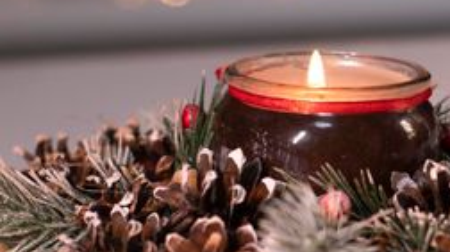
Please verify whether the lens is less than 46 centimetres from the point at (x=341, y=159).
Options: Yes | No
No
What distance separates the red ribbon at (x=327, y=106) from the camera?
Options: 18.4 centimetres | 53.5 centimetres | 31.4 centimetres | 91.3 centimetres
91.3 centimetres
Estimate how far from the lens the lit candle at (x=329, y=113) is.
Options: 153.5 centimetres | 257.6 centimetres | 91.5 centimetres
91.5 centimetres
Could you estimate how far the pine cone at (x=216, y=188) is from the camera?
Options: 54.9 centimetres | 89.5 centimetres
89.5 centimetres
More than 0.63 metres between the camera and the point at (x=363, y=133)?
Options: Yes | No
Yes
